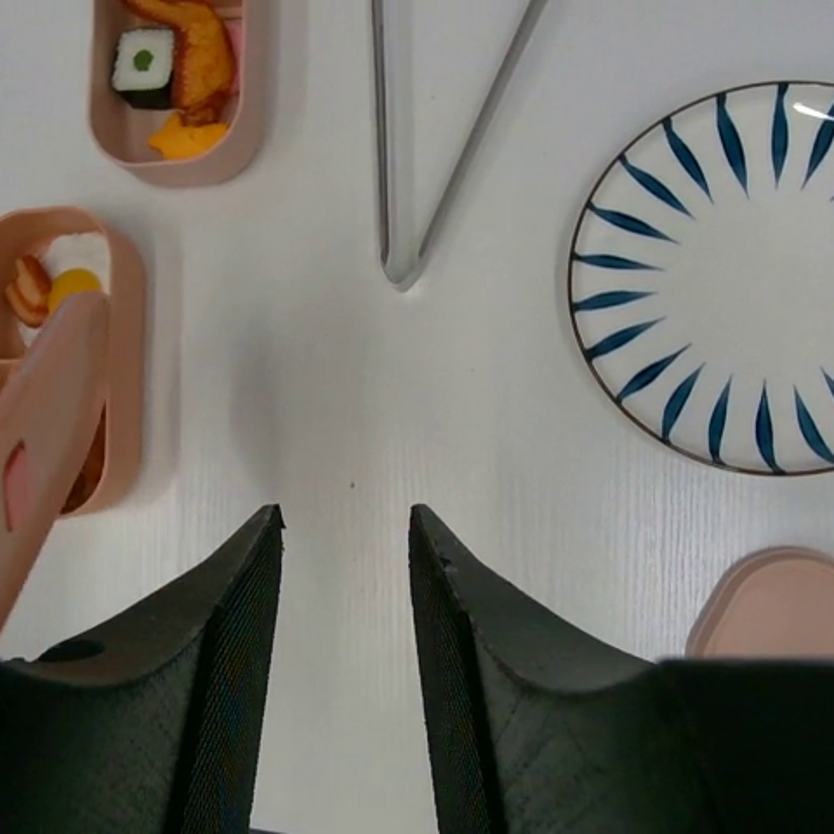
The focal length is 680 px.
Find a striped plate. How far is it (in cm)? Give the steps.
Location: (742, 252)
Endpoints: (741, 89), (741, 469)
Apparent span = 469 - 89 = 380 px
True span: about 20.0 cm
Depth = focal length * true span / apparent span = 680 * 20.0 / 380 = 35.8 cm
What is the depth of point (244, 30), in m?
0.391
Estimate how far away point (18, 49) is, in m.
0.473
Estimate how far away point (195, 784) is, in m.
0.067
